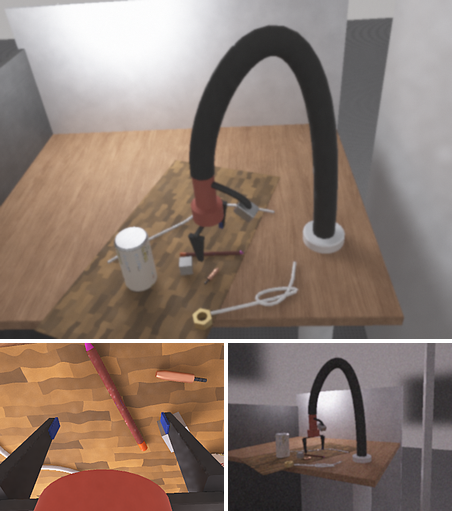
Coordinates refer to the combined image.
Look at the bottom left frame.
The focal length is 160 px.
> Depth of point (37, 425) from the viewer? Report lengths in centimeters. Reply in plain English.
Point (37, 425) lies at roughly 19.3 centimetres from the camera.
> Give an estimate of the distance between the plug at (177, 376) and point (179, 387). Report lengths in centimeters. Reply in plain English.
A straight line from the plug at (177, 376) to point (179, 387) would be 1.9 centimetres long.
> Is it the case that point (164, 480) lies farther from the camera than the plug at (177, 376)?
Yes
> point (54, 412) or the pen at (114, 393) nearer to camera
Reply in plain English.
Of point (54, 412) and the pen at (114, 393), the shallower in depth is the pen at (114, 393).
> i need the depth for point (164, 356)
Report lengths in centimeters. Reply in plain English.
Judging by eye, point (164, 356) is 13.4 centimetres from the camera.
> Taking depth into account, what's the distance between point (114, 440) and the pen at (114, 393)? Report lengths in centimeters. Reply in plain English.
The vector from point (114, 440) to the pen at (114, 393) has a length of 7.1 centimetres.
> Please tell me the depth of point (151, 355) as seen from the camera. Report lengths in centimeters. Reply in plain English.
Seen from the camera, point (151, 355) lies at a depth of 13.4 centimetres.
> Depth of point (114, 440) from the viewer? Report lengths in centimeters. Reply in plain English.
From the viewpoint of this photo, point (114, 440) is 20.2 centimetres away.
